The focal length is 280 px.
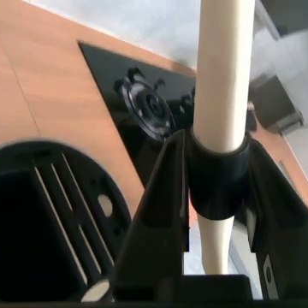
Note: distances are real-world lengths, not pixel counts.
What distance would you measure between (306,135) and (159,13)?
1.639 meters

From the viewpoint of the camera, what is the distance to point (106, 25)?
0.711 meters

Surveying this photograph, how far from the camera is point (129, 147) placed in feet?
1.962

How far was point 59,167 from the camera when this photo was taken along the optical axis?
0.244 m

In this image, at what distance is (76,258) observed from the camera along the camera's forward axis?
0.703ft

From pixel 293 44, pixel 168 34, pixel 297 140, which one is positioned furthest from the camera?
pixel 297 140

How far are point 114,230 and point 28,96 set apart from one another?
32.0 cm

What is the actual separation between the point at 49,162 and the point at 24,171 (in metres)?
0.023

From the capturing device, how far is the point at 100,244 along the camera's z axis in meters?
0.235

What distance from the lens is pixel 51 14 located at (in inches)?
24.01

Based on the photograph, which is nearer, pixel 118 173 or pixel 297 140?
pixel 118 173

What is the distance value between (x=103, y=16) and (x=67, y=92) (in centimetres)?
26.3

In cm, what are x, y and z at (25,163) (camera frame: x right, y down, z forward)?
(-9.4, 0.7, 22.2)

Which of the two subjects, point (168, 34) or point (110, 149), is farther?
point (168, 34)

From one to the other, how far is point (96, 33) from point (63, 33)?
107 millimetres

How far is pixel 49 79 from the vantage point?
52.3 cm

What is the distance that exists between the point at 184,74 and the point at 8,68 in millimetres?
596

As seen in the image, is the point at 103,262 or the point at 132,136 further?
the point at 132,136

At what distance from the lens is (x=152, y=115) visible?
697 millimetres

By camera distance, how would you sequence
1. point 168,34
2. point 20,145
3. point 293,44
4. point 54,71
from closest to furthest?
point 20,145 < point 54,71 < point 168,34 < point 293,44

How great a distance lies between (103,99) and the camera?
1.975 ft

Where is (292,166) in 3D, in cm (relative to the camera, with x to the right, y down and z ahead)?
(93.3, 8.3, 178.1)

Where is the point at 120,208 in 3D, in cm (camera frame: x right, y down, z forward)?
(-3.1, 5.1, 27.1)
